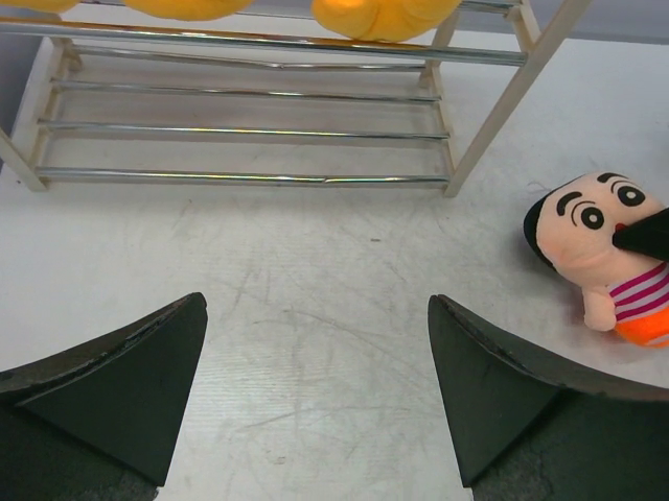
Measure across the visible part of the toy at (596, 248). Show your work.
Actual size ~ 14.8 cm
Edges: (596, 173), (596, 329)
Size in pixels = 329 - 173 = 156 px
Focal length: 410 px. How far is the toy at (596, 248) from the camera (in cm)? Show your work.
Depth = focal length * actual size / size in pixels = 410 * 14.8 / 156 = 38.9 cm
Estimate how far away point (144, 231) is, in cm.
41.5
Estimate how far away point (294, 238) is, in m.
0.431
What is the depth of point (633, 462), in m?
0.053
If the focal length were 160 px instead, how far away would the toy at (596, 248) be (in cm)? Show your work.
Depth = focal length * actual size / size in pixels = 160 * 14.8 / 156 = 15.2 cm
